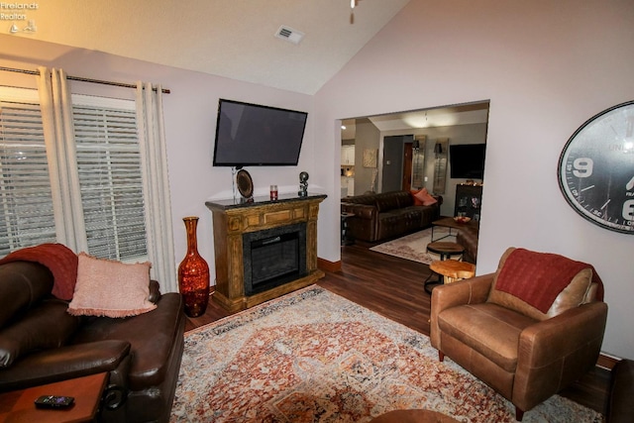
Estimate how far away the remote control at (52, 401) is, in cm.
123.3
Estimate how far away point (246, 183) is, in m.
3.481
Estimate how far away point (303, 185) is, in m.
3.963
